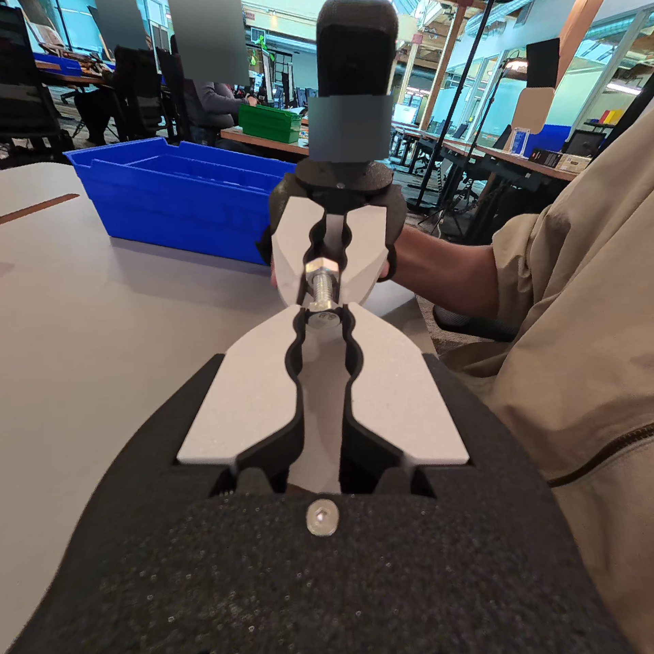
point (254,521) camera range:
5 centimetres
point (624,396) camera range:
21 centimetres
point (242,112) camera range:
143 centimetres
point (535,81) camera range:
176 centimetres
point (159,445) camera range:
7 centimetres
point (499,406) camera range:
27 centimetres
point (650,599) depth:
16 centimetres
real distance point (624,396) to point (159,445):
30 centimetres
